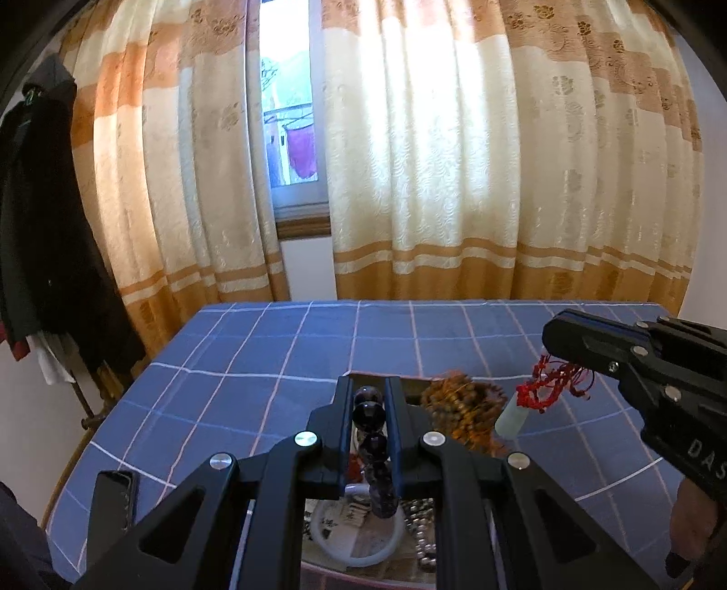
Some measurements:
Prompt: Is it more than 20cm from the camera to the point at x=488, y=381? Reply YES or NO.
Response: YES

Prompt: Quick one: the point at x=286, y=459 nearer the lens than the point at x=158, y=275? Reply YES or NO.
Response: YES

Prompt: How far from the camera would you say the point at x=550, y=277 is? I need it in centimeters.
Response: Roughly 76.3cm

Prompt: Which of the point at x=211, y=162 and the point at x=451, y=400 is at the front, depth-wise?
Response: The point at x=451, y=400

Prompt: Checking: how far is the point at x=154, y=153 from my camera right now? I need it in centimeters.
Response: Roughly 57.4cm

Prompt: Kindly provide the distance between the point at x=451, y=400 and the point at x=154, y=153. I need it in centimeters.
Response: Roughly 99.6cm

